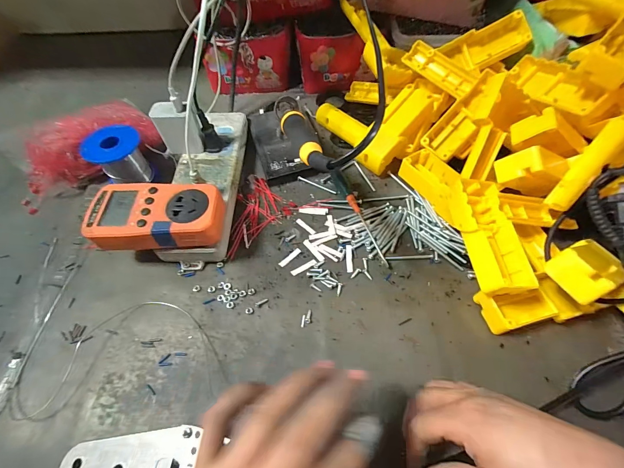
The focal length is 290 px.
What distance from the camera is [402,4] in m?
0.437

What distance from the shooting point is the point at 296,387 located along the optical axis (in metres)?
0.159

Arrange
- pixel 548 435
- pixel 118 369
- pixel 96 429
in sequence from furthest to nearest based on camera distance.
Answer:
pixel 118 369, pixel 96 429, pixel 548 435

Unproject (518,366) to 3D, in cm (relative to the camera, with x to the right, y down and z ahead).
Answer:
(19.4, 12.4, 27.4)

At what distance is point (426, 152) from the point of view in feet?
1.240

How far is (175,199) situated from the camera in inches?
11.80

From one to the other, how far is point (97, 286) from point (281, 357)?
22.2 centimetres

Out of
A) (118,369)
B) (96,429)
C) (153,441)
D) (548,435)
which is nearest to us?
(548,435)

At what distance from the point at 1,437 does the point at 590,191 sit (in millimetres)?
567

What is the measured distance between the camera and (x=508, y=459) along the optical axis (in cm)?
16.3

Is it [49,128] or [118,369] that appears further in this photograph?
[49,128]

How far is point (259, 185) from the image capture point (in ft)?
1.272

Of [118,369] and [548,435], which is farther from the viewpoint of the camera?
[118,369]

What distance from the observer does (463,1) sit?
430 mm

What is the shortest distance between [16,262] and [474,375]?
50.8cm

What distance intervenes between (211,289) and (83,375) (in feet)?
0.436

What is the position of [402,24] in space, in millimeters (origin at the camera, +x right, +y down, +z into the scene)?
(150, -349, 487)

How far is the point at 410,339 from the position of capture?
0.287 m

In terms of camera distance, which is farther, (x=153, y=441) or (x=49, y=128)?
(x=49, y=128)

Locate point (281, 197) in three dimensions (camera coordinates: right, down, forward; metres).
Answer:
(-0.039, -0.048, 0.381)

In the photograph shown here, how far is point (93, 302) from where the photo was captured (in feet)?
1.036

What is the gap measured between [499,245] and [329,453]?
25.5 cm

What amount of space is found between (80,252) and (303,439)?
0.345m
